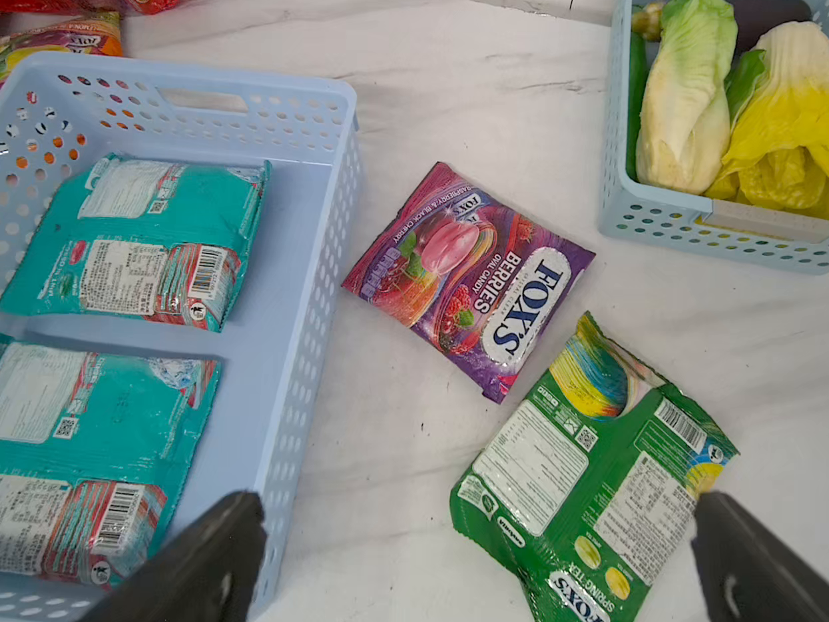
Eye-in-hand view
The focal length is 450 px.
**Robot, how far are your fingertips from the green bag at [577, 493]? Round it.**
Approximately 23 cm.

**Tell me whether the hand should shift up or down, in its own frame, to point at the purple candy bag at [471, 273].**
Go down.

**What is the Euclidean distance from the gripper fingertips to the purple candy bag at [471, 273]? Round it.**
Close to 25 cm.

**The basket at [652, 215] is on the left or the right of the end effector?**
Going by the photo, right.

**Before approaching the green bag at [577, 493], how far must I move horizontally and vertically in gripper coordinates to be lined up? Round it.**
Go 6 cm right and 17 cm down.

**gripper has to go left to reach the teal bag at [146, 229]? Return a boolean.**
true

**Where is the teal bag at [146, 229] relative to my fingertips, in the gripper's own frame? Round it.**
The gripper should go 25 cm left, 4 cm down and 25 cm forward.

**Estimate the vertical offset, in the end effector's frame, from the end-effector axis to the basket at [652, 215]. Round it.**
The up/down offset of the basket at [652, 215] from the tool axis, in the tool frame, is 3 cm down.

